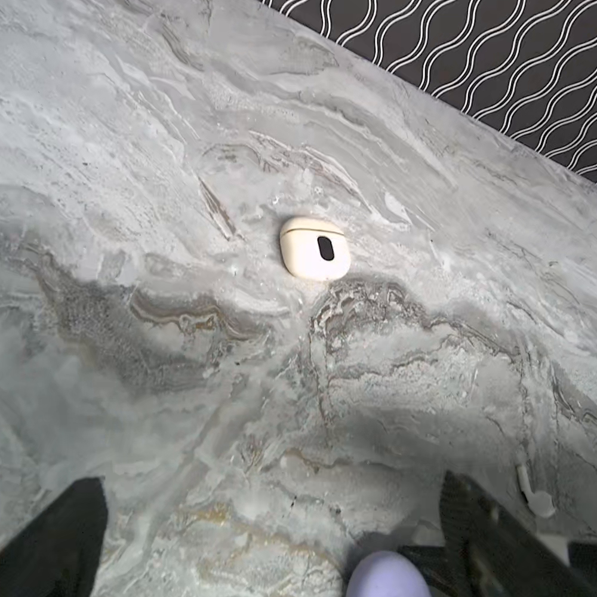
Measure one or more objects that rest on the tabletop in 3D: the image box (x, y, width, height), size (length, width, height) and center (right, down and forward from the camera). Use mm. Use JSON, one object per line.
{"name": "white earbud case", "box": [280, 217, 70, 64], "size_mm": [46, 40, 24], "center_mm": [10, -31, 293]}

